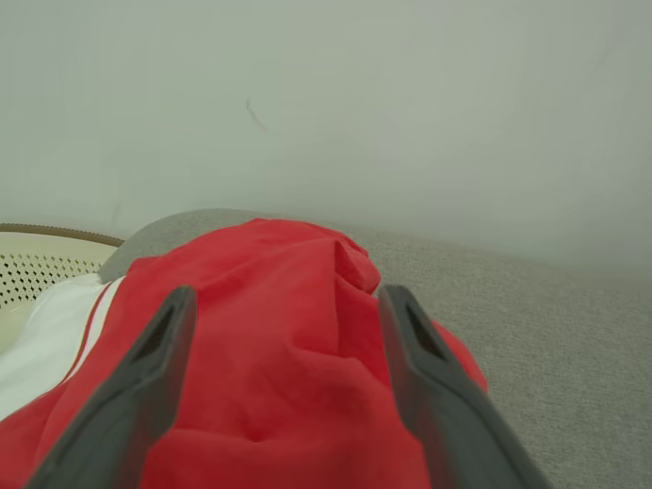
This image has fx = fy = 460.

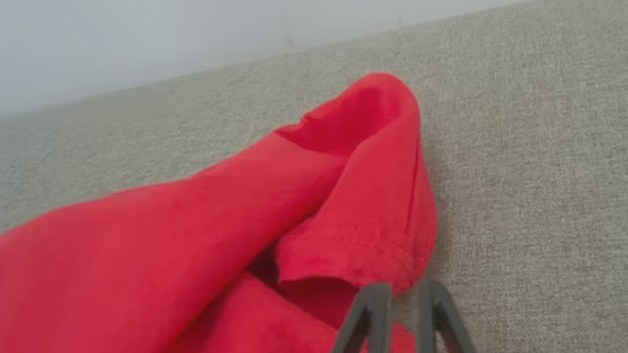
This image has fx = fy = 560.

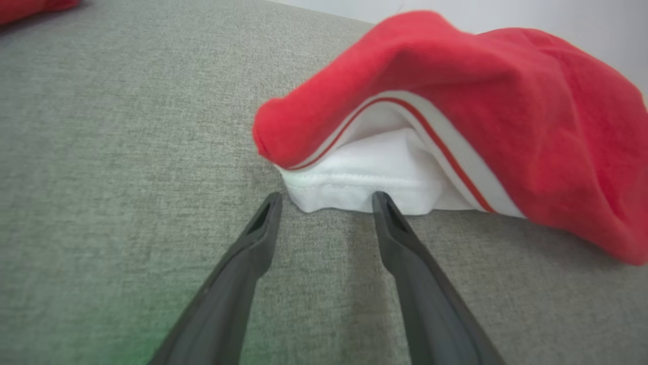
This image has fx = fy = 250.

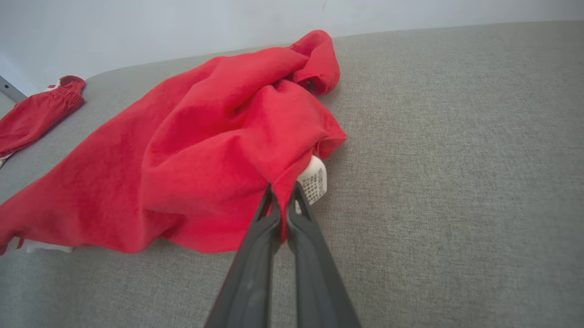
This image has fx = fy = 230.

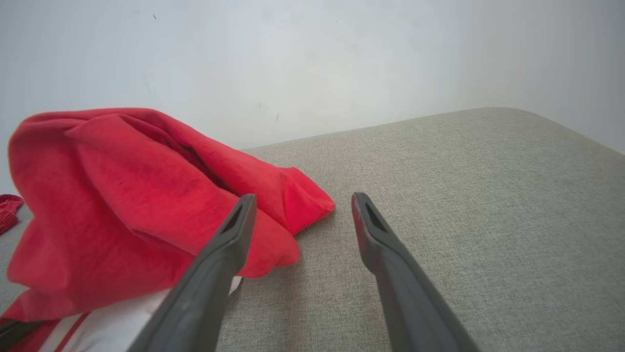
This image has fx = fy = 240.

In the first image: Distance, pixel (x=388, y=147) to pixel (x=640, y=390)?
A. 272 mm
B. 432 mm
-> A
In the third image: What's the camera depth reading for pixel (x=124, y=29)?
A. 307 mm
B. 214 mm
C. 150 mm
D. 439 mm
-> C
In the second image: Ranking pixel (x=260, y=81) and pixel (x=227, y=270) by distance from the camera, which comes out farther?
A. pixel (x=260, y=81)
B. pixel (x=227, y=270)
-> A
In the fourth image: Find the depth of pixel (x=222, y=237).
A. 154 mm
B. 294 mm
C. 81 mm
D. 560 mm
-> A
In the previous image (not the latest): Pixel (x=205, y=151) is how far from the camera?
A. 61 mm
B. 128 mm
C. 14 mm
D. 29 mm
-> B
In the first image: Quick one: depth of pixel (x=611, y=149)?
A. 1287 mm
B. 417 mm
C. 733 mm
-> B
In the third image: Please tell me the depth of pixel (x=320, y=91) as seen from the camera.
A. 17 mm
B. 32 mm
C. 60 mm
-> C
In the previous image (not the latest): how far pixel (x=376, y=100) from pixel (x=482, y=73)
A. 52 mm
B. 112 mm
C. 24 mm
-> B
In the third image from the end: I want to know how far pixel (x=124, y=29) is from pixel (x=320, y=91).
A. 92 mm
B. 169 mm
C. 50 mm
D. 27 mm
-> B
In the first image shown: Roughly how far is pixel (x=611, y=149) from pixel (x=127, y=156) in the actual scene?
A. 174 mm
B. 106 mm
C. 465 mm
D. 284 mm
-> C
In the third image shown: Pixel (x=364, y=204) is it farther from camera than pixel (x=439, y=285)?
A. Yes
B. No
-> A
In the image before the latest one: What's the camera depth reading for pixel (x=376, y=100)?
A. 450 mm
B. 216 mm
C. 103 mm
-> B
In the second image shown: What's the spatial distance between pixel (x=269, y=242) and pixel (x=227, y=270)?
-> 14 mm
